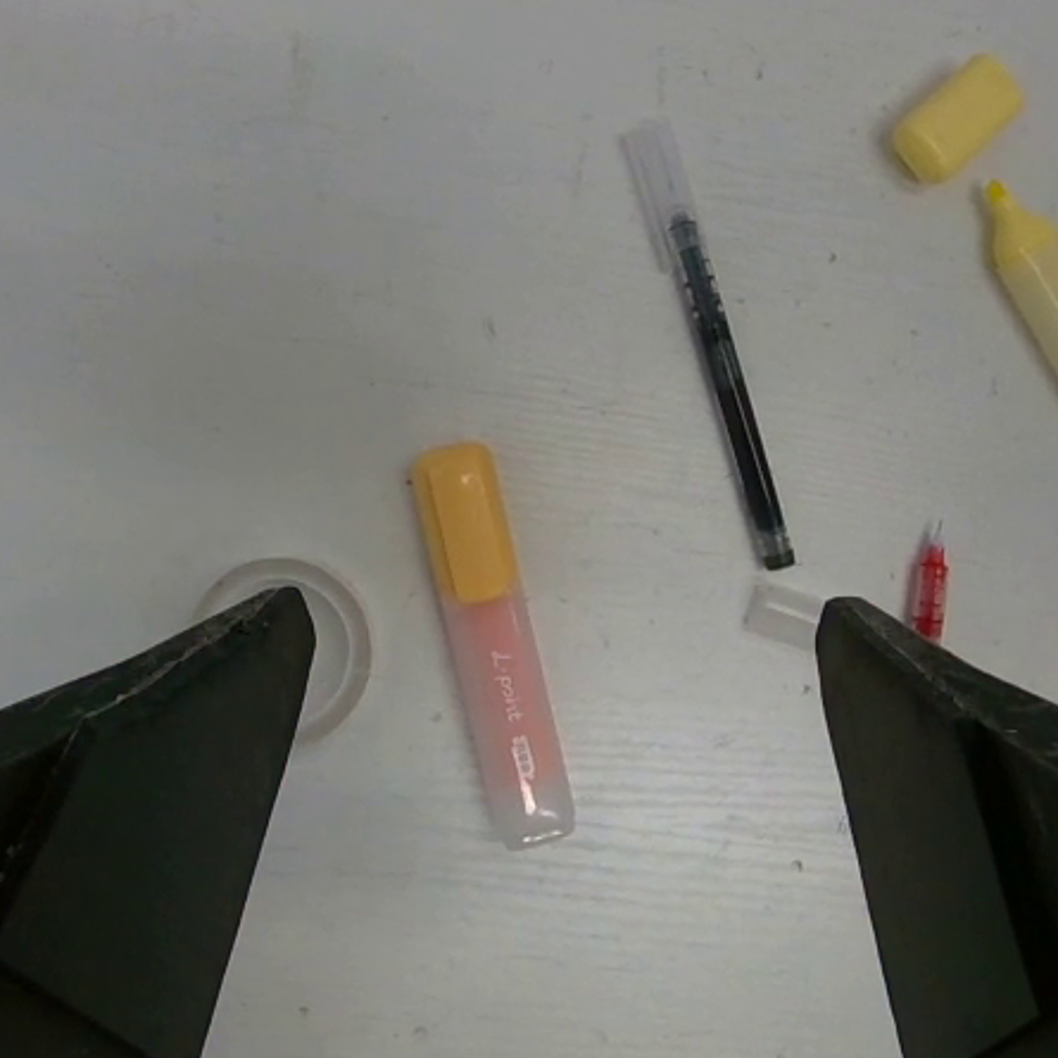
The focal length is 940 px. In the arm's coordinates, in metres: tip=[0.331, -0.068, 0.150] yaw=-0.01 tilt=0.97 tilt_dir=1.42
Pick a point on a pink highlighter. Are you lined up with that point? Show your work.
Pink highlighter: pixel (488, 645)
Spot straight below the gripper: (495, 599)
Gap right in the image: about -0.002 m
Gap up in the image: about -0.014 m
Image right, in the arm's axes = (cos(yaw), sin(yaw)) = (cos(-0.01), sin(-0.01)) = (1.000, -0.010)
Image up, in the arm's axes = (-sin(yaw), cos(yaw)) = (0.010, 1.000)
Move = gap right * image right + gap up * image up = -0.002 * (1.000, -0.010) + (-0.014) * (0.010, 1.000) = (-0.002, -0.014) m
Target = tip + move = (0.331, -0.068) + (-0.002, -0.014) = (0.329, -0.082) m
Length of the move = sqrt((-0.002)^2 + (-0.014)^2) = 0.014 m
Lined up (within 0.02 m)? 0.014 < 0.02, so yes
